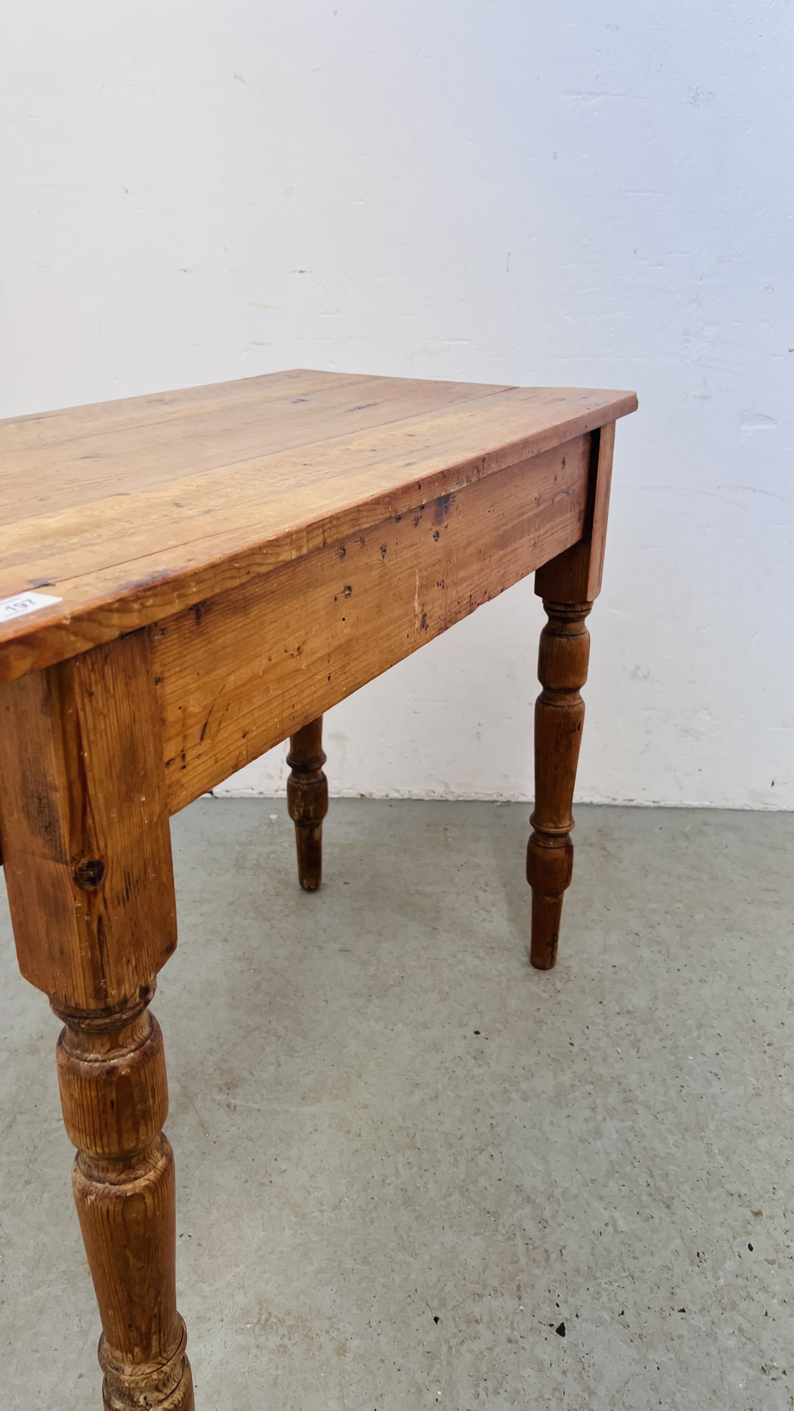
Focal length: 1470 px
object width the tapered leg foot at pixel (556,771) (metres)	0.05
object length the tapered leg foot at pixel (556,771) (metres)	0.48
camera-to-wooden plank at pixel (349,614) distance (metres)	1.29
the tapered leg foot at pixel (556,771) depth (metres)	1.95
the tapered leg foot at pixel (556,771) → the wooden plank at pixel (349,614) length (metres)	0.73
